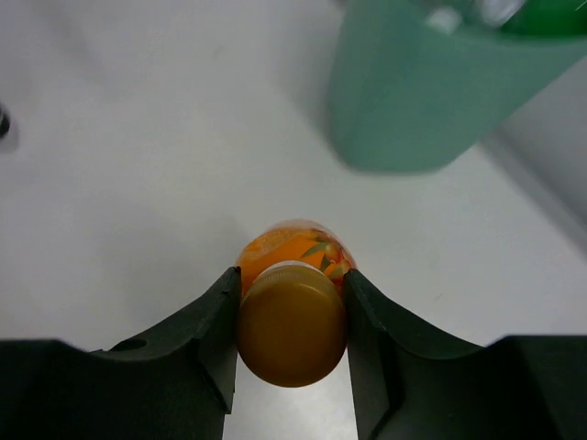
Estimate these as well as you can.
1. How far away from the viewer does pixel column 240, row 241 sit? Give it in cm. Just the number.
44.0
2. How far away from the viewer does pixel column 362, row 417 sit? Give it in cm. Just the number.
10.7
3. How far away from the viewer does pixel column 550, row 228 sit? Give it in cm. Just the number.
49.9
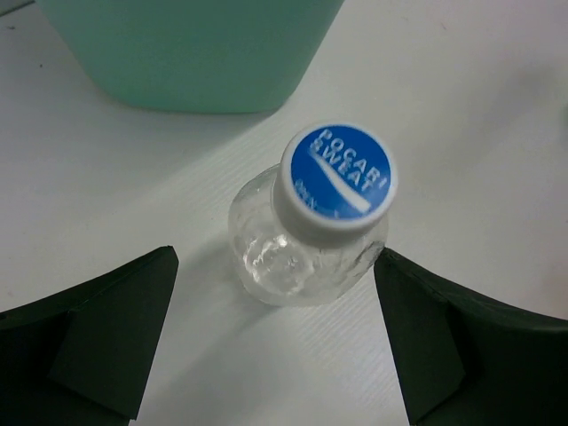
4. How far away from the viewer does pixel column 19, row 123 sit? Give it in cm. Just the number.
26.9
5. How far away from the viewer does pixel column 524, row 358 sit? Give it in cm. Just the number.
5.7
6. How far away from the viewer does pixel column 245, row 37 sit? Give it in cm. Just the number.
19.8
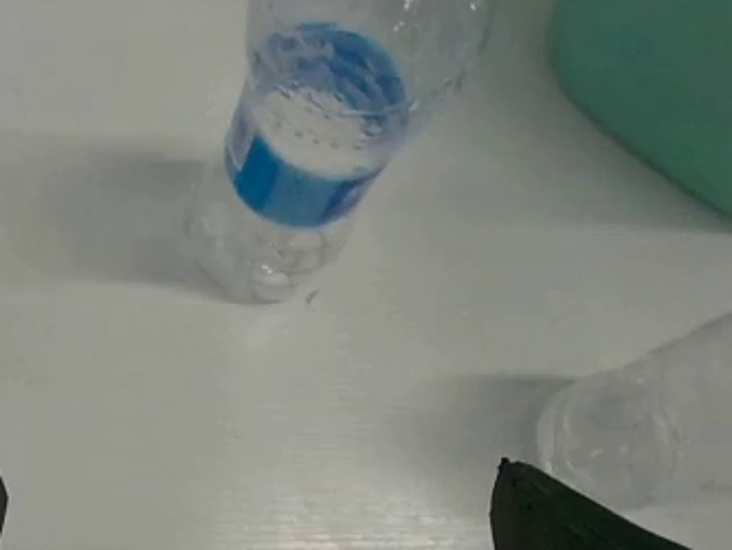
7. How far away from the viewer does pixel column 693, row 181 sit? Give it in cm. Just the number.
46.1
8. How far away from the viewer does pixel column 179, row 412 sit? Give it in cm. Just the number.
35.7
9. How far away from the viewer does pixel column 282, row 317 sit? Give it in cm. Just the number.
38.7
